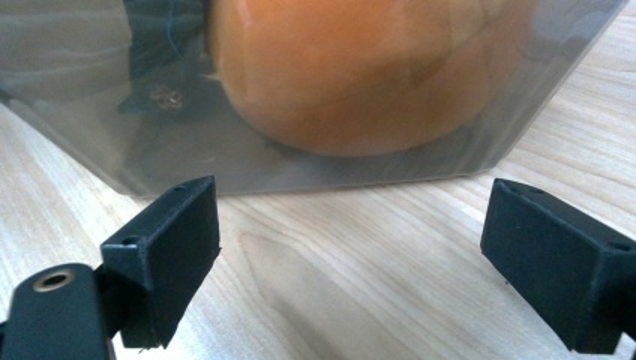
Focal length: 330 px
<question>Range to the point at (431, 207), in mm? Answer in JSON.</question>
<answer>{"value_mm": 142}</answer>
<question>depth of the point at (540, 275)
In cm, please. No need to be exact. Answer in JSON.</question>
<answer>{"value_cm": 7}</answer>
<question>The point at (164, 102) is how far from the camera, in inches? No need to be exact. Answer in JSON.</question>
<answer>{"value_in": 3}</answer>
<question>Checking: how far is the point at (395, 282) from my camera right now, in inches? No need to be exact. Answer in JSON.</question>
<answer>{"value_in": 5}</answer>
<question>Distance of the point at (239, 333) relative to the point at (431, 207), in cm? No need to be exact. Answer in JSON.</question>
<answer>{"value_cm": 9}</answer>
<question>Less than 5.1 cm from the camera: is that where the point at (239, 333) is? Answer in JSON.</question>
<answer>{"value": false}</answer>
